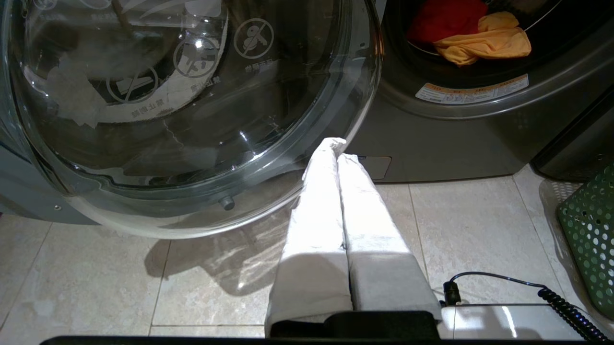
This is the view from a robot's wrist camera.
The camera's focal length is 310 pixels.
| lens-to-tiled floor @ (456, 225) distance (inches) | 35.3 |
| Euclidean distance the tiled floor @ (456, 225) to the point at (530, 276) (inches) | 8.7 |
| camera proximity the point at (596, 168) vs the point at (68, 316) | point at (68, 316) |
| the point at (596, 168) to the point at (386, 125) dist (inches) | 27.8 |
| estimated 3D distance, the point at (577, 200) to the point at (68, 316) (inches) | 53.7 |
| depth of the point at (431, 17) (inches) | 28.2 |
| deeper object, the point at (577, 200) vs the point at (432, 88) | point at (577, 200) |
